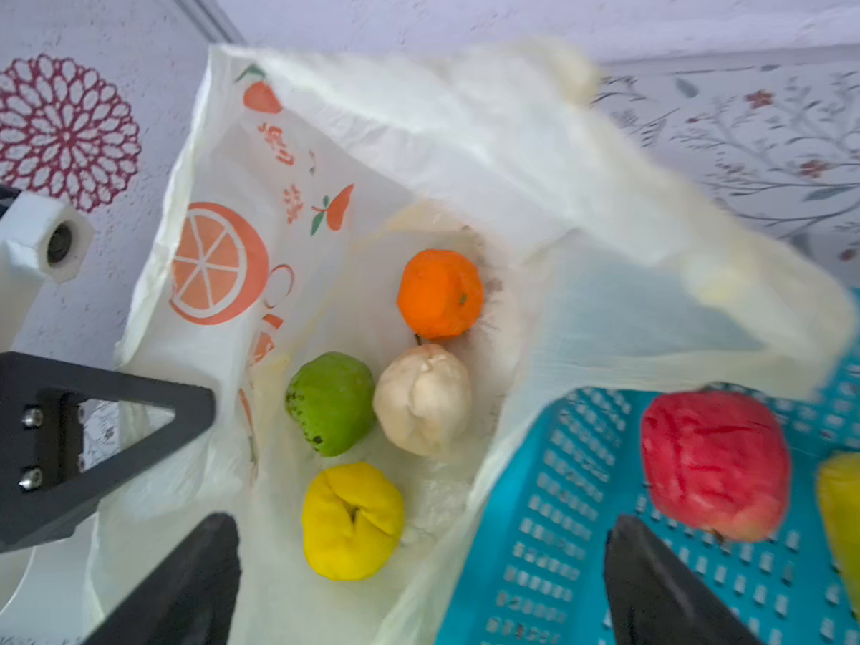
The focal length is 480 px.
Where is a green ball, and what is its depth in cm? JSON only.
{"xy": [330, 392], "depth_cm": 35.8}
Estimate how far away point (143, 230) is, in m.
0.65
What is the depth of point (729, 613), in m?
0.07
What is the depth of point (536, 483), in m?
0.24
